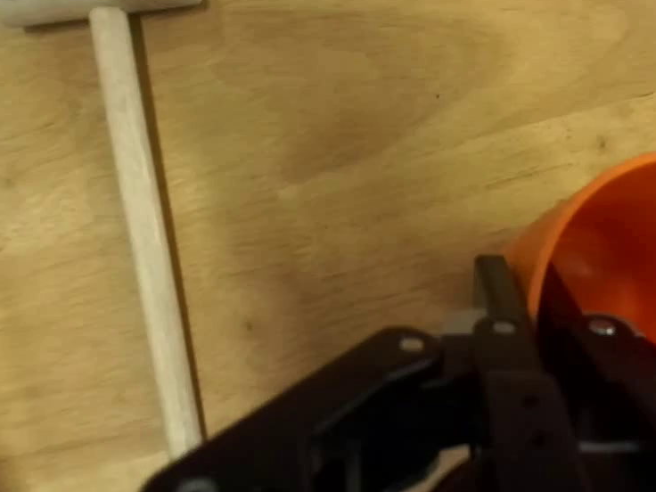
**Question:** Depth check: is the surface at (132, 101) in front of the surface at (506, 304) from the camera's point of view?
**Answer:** No

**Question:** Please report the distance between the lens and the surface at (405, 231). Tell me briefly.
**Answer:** Its depth is about 22.7 centimetres.

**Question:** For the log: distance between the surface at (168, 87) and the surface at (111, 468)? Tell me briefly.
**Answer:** Close to 12.8 centimetres.

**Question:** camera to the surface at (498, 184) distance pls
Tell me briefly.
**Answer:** About 22.7 centimetres from the camera.

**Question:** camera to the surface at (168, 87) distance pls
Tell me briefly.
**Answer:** 22.9 centimetres, roughly.

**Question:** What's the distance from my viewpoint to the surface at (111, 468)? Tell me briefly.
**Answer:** 22.6 centimetres, roughly.

